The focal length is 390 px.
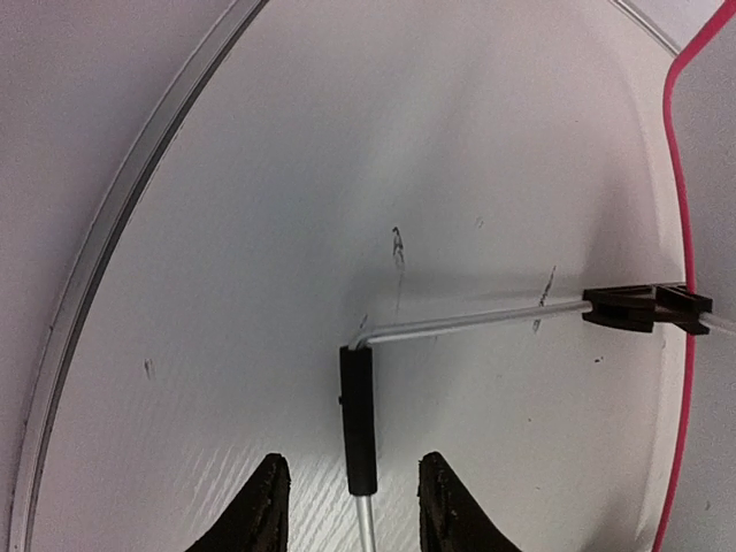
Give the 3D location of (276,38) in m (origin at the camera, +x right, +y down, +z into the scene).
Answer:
(-0.033, -0.092, 0.136)

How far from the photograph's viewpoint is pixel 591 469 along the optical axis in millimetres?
142

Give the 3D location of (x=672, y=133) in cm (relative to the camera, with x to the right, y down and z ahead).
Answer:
(17.5, -7.5, 16.1)

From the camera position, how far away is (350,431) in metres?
0.126

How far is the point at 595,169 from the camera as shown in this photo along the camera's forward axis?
0.150 metres

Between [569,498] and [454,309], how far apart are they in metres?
0.109

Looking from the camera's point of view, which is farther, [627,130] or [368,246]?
[627,130]

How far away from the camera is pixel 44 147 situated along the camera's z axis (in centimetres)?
12.1

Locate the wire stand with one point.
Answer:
(472,320)

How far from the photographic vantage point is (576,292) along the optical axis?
14.5 centimetres

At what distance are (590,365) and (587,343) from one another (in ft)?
0.033

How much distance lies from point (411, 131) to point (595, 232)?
0.297ft

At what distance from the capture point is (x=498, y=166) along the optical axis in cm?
14.4

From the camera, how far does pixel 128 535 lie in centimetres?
11.6

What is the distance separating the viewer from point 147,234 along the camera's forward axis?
0.126 m

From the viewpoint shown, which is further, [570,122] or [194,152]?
[570,122]

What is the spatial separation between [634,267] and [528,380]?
0.076 m
